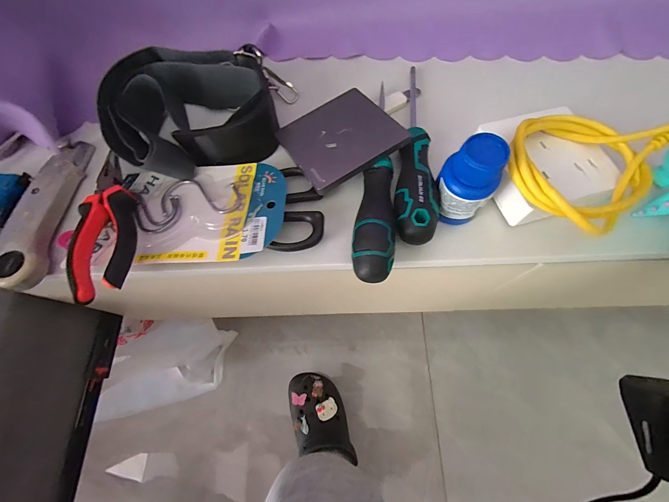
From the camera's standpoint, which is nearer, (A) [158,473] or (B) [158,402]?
(B) [158,402]

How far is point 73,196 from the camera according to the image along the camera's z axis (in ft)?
0.887

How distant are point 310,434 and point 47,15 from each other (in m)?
0.645

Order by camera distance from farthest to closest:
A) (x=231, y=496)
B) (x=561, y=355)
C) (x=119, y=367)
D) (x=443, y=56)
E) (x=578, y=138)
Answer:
1. (x=561, y=355)
2. (x=231, y=496)
3. (x=119, y=367)
4. (x=443, y=56)
5. (x=578, y=138)

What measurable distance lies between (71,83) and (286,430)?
67.3 cm

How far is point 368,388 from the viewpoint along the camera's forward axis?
2.073 ft

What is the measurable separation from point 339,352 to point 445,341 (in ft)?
0.790

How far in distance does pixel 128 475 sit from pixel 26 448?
1.359 feet

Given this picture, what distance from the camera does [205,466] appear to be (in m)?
0.582

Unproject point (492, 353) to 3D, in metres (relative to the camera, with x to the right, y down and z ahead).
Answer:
(0.351, 0.229, 0.649)

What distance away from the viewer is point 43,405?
321 mm

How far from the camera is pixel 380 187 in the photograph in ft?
0.769

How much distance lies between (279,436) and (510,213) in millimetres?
635

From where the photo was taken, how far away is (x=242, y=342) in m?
0.665

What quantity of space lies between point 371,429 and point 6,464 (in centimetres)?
53.0

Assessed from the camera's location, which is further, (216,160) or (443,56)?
(443,56)

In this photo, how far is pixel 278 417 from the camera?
2.064 ft

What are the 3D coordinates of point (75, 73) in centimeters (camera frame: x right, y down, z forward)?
(-26.7, -18.3, 29.7)

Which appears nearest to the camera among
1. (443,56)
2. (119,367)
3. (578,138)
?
(578,138)

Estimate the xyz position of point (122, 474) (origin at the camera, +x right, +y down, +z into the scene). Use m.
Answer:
(-0.441, 0.465, 0.600)

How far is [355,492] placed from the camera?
0.294 m

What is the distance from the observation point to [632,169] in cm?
22.1

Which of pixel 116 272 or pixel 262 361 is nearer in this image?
pixel 116 272
